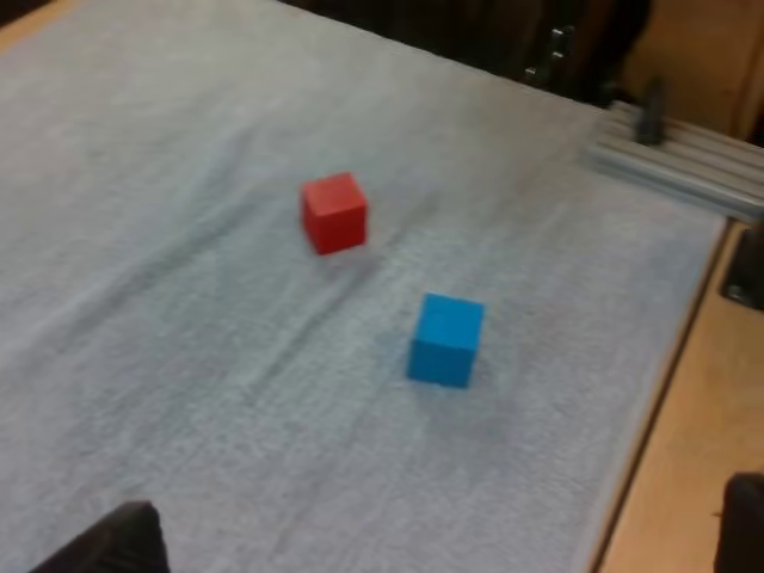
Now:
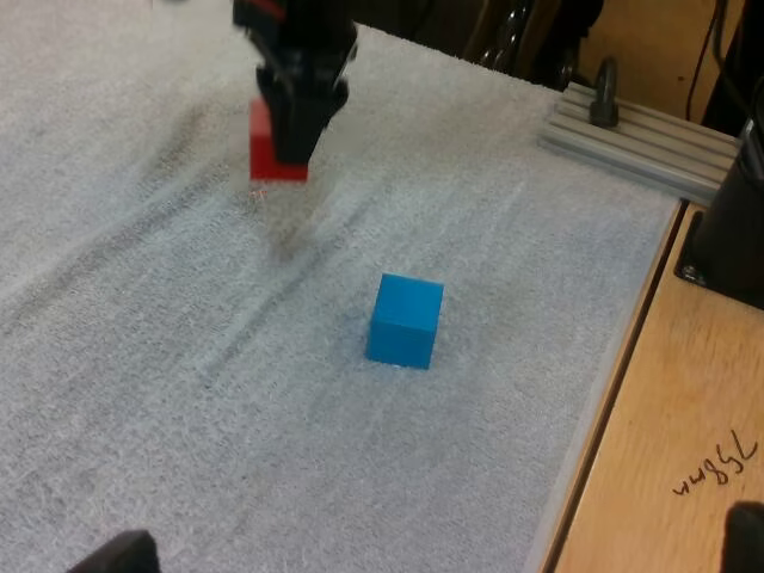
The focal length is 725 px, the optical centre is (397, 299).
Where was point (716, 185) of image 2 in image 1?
[762, 203]
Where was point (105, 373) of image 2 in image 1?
[154, 390]
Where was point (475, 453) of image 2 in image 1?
[514, 474]
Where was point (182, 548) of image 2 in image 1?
[224, 565]
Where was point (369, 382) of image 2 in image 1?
[409, 401]
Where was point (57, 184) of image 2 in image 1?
[113, 205]
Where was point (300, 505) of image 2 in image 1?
[339, 523]
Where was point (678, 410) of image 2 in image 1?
[723, 434]
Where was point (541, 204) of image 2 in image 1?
[583, 223]
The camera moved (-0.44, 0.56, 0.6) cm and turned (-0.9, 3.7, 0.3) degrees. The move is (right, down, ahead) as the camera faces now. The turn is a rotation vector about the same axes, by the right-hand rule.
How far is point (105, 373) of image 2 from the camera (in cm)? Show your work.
In image 1: (154, 390)
Lens distortion: small
Without the rotation = (154, 390) rotated by (0.9, -3.7, -0.3) degrees = (102, 382)
Disparity in y = 382 - 373 = 9 px, too small to triangulate
Depth by eye ≈ 45.9 cm
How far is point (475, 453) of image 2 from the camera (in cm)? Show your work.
In image 1: (514, 474)
Lens distortion: small
Without the rotation = (514, 474) rotated by (0.9, -3.7, -0.3) degrees = (467, 460)
Disparity in x = 467 - 475 = -8 px, too small to triangulate
Depth by eye ≈ 43.3 cm
